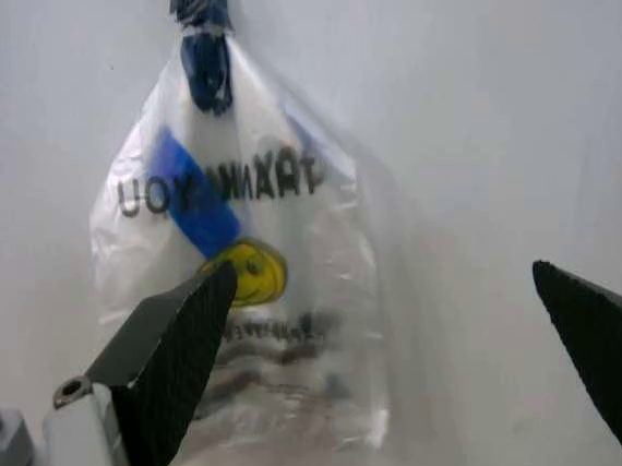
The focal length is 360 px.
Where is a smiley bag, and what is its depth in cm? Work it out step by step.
Location: (226, 174)
Opposite edges: (91, 244), (361, 213)
Size in the image = √((361 − 91)² + (244 − 213)²) = 272 px
True size ≈ 29.1 cm
Distance = focal length × true size / size in the image = 360 × 29.1 / 272 = 38.5 cm
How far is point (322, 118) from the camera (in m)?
0.390
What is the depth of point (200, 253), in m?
0.402
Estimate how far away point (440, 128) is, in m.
0.382
